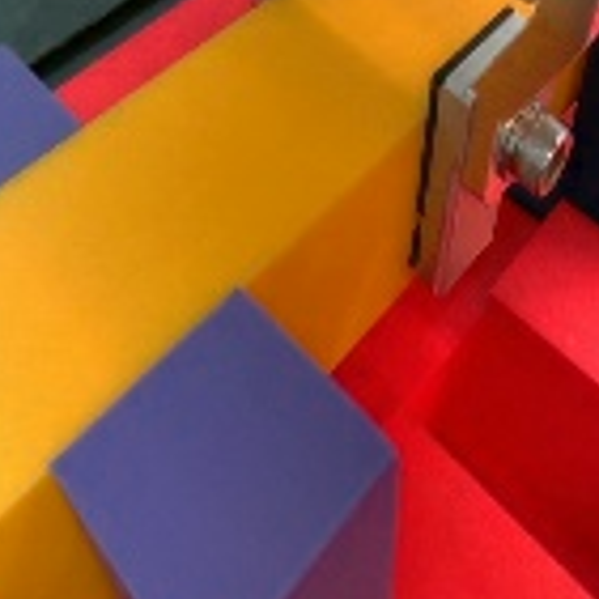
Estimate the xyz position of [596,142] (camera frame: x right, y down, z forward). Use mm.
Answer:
(74, -29, 161)

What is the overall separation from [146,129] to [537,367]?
0.103 m

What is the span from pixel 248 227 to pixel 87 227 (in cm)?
2.3

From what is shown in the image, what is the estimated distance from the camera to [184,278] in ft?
0.304

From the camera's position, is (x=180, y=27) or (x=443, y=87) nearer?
(x=443, y=87)

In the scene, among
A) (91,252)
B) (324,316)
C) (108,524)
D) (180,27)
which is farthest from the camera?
(180,27)

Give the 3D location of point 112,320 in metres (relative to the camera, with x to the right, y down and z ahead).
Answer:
(-0.025, 0.002, 0.089)

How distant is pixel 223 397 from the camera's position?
0.081 meters

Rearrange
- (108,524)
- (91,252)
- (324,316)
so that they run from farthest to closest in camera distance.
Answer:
(324,316) → (91,252) → (108,524)

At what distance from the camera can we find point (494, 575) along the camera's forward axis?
5.06 inches

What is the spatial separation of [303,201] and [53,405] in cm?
4.1

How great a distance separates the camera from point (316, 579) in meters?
0.072

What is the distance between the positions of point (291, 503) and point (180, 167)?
4.8 centimetres

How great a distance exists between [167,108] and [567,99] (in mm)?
97

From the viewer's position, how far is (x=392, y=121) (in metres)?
0.110

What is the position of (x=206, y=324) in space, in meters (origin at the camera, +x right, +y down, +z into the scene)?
(-0.012, 0.002, 0.087)

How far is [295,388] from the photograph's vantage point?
0.080m

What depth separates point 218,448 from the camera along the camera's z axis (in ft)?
0.253

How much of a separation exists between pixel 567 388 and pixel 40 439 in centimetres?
12.1

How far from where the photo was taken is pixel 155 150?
10.6 cm

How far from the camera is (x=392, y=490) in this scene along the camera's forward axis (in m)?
0.078

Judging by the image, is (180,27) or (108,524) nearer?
(108,524)
